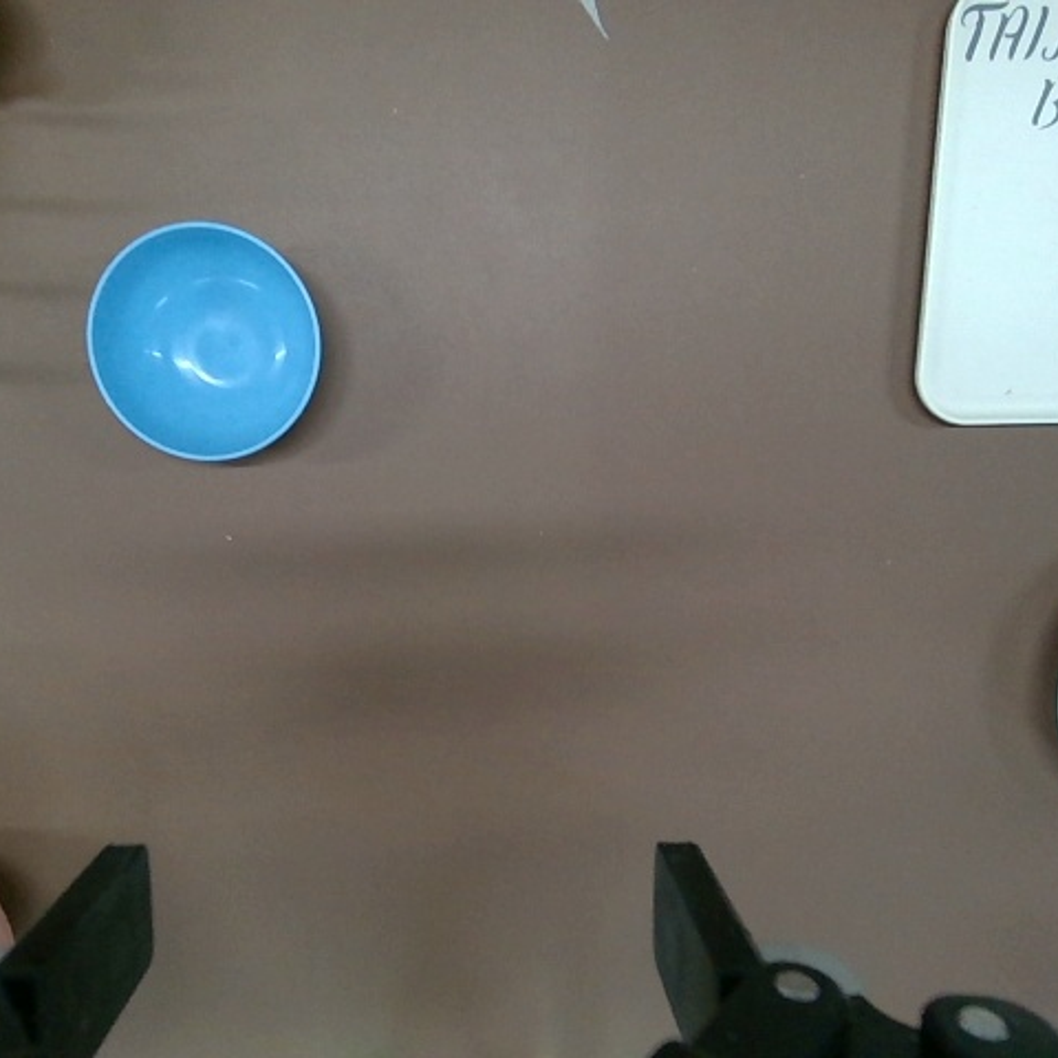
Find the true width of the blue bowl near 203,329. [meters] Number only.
0.130
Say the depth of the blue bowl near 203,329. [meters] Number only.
0.521
